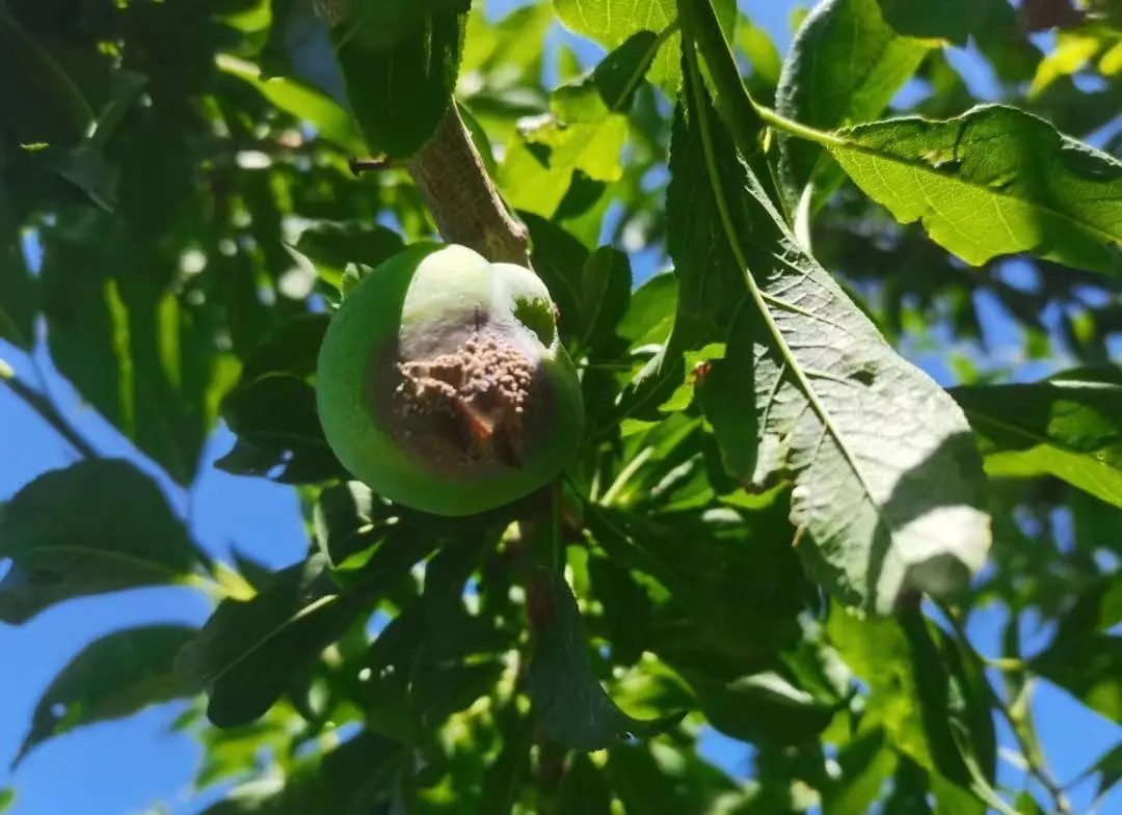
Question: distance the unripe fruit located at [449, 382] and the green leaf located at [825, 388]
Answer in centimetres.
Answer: 5.5

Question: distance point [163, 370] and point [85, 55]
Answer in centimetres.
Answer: 8.0

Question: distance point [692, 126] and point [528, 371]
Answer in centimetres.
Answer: 5.1

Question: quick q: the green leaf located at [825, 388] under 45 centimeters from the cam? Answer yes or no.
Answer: Yes.

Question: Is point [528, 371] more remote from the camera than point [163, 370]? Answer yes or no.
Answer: No.

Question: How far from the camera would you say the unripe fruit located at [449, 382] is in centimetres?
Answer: 24.8

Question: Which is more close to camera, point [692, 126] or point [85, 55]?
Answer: point [692, 126]

